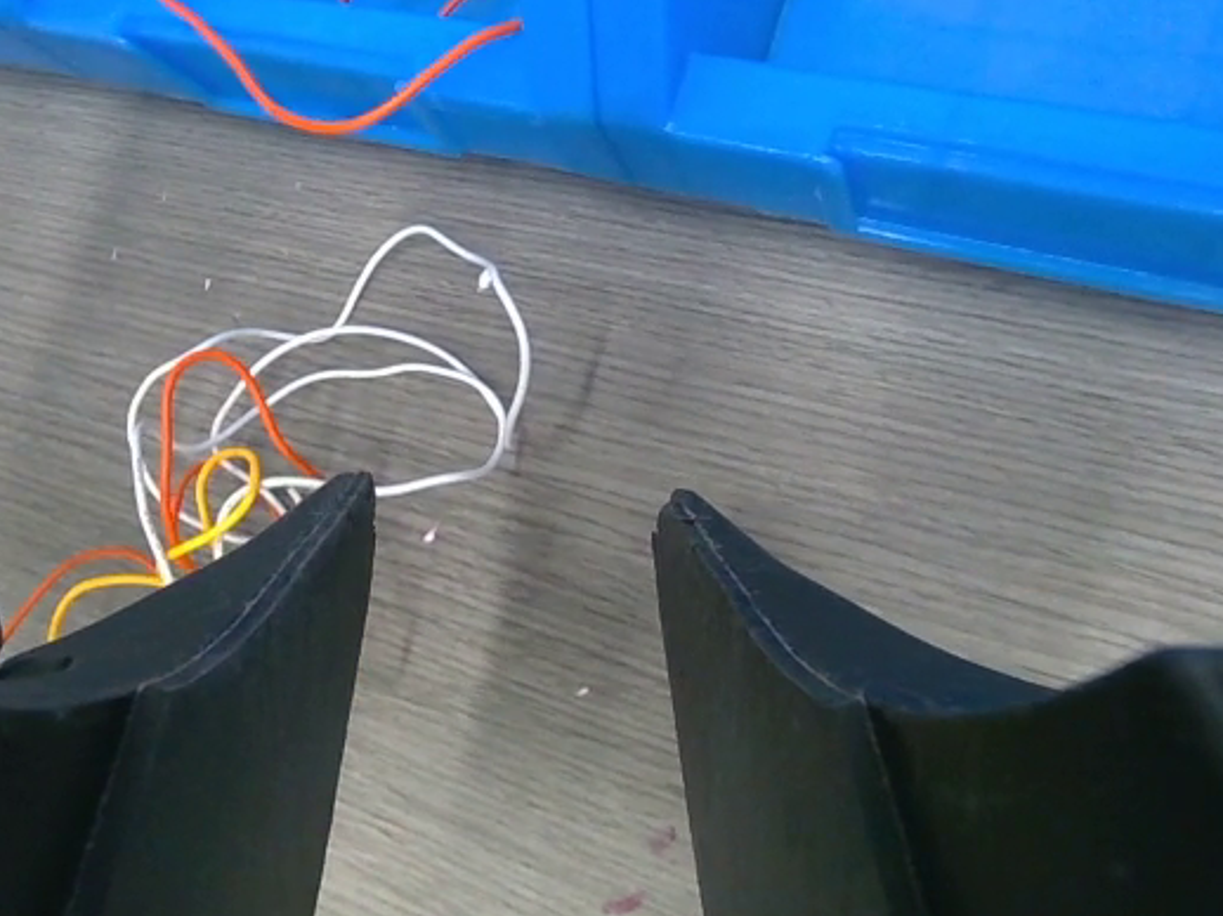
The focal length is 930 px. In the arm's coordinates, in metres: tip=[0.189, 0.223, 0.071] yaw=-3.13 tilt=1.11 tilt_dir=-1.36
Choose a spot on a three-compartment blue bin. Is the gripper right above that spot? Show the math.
Three-compartment blue bin: at (978, 46)
Where the gripper would land: (606, 530)
Gap right in the picture ≈ 0.082 m
Gap up in the picture ≈ 0.098 m
Picture right, in the arm's axes = (cos(yaw), sin(yaw)) = (cos(-3.13), sin(-3.13)) = (-1.000, -0.012)
Picture up, in the arm's axes = (-sin(yaw), cos(yaw)) = (0.012, -1.000)
Move = gap right * picture right + gap up * picture up = 0.082 * (-1.000, -0.012) + 0.098 * (0.012, -1.000) = (-0.081, -0.099) m
New position = tip + move = (0.189, 0.223) + (-0.081, -0.099) = (0.108, 0.124) m
Length of the move = sqrt((-0.081)^2 + (-0.099)^2) = 0.128 m
Lined up (within 0.02 m)? 0.128 >= 0.02, so no
